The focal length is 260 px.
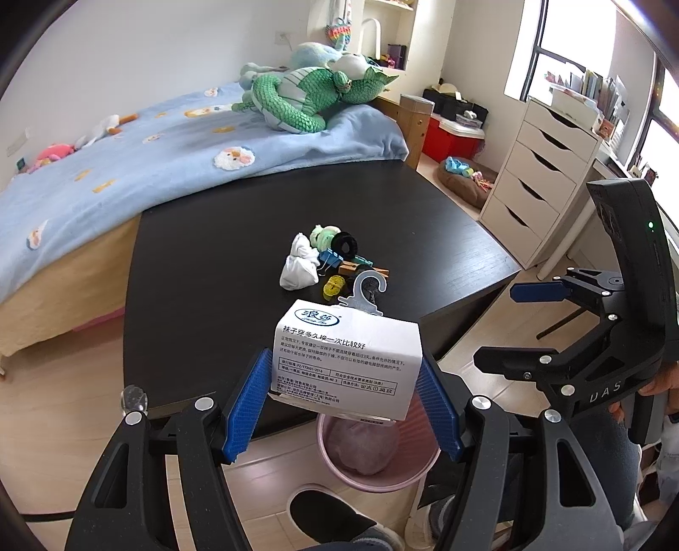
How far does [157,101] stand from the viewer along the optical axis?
864mm

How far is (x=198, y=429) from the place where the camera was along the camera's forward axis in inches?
2.39

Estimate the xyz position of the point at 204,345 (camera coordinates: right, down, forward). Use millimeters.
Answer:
(-146, 61, 245)

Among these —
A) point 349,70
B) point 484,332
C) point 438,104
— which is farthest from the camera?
point 438,104

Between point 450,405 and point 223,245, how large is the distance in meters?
0.347

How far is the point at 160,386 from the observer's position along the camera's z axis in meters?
0.207

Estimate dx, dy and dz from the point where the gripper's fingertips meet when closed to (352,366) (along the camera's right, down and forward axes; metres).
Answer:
(0.004, -0.002, -0.026)

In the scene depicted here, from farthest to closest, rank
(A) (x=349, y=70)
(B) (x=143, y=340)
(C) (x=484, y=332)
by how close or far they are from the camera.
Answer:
(C) (x=484, y=332) → (A) (x=349, y=70) → (B) (x=143, y=340)

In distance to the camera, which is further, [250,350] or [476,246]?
[476,246]

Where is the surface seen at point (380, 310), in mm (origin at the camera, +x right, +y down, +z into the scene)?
(43, 26, 296)

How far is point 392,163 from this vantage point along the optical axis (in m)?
0.558

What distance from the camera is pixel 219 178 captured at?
42.5 cm

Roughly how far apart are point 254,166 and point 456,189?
1.166 m

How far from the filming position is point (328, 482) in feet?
1.514

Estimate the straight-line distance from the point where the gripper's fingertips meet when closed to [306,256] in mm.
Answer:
183

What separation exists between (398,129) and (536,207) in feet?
2.347

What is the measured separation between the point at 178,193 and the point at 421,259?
1.463 ft

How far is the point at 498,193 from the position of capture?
97.4cm

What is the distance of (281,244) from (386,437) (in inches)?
18.08

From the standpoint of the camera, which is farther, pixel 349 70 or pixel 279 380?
pixel 349 70

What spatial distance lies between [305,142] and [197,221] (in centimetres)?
27.4

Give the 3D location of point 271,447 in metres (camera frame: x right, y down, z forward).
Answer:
(-0.162, 0.365, 0.499)

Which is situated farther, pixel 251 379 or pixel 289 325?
pixel 289 325

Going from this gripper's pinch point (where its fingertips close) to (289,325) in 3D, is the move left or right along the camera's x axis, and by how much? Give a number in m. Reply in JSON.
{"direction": "left", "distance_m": 0.023}

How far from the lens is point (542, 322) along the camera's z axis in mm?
792

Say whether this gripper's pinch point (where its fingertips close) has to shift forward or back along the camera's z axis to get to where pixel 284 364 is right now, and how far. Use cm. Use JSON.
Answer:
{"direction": "back", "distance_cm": 2.2}

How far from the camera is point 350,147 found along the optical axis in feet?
1.709
